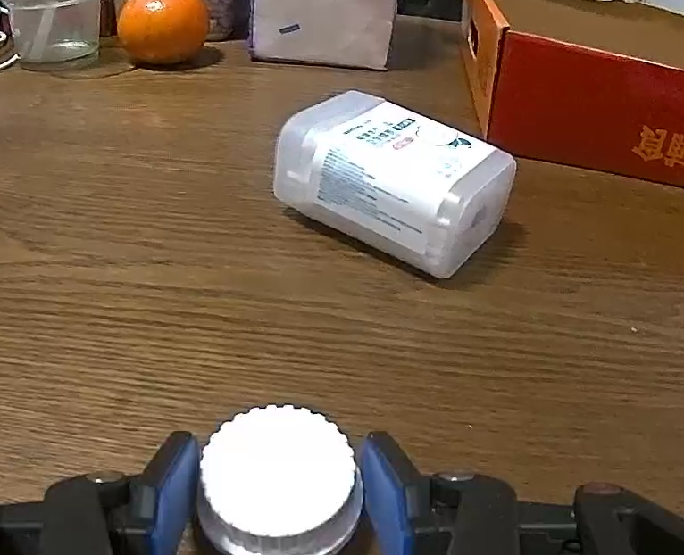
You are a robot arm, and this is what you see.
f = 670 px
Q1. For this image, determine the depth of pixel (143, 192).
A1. ~0.293 m

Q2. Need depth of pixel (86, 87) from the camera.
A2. ~0.397 m

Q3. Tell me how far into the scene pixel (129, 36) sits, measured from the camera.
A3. ~0.412 m

